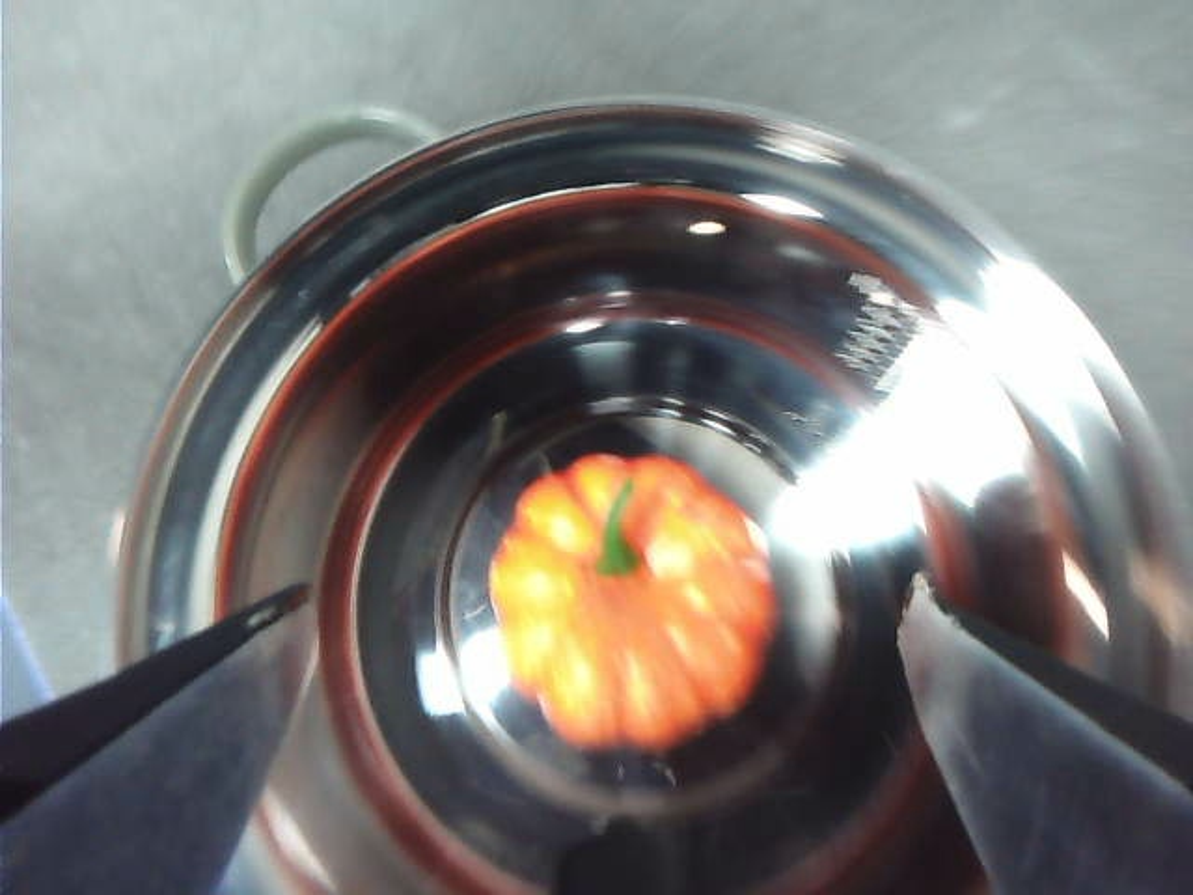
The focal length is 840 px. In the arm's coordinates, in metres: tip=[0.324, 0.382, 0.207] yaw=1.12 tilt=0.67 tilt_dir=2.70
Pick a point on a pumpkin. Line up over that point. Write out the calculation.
Pumpkin: pixel (630, 592)
Where the gripper would land: (610, 642)
Error right in the picture ≈ 0.005 m
Error up in the picture ≈ 0.012 m
Picture right, in the arm's axes = (cos(yaw), sin(yaw)) = (cos(1.12), sin(1.12)) = (0.436, 0.900)
Picture up, in the arm's axes = (-sin(yaw), cos(yaw)) = (-0.900, 0.436)
Move = error right · picture right + error up · picture up = 0.005 · (0.436, 0.900) + 0.012 · (-0.900, 0.436) = (-0.009, 0.010) m
New position = tip + move = (0.324, 0.382) + (-0.009, 0.010) = (0.315, 0.392) m
Distance to move = √((-0.009)² + 0.010²) = 0.013 m
Already lined up (within 0.02 m)? 0.013 < 0.02, so yes
